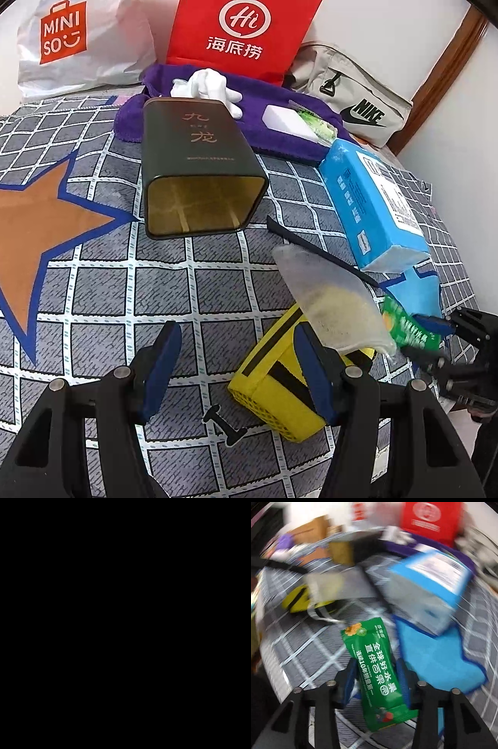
### Tell me how far into the scene the dark tin at x=195, y=168 sits, measured from the camera. (in cm) Leave out the unit.
12.9

### Guess how far the Nike bag at x=356, y=102 is from the lens. (in cm) Leave out the unit.
40.2

### Which has the larger depth value, the white sponge at x=289, y=122 or the packet at x=407, y=329?
white sponge

### How far is the yellow pouch at x=279, y=387 from me, looking through this camera (cm)? Leave out the unit.
12.0

### Say which is nearer to the lens: the frosted bag at x=333, y=302 or the surface at x=384, y=394.
surface at x=384, y=394

### From this vantage point, how far off is the white glove at x=207, y=86 (cm)? Leave out the unit.
23.2

### From the camera, how far is the blue tissue pack at x=372, y=207 (cm)? Leave out the unit.
20.7

### checking depth order, the surface at x=50, y=229 or the surface at x=83, y=367 nearer the camera?
surface at x=83, y=367

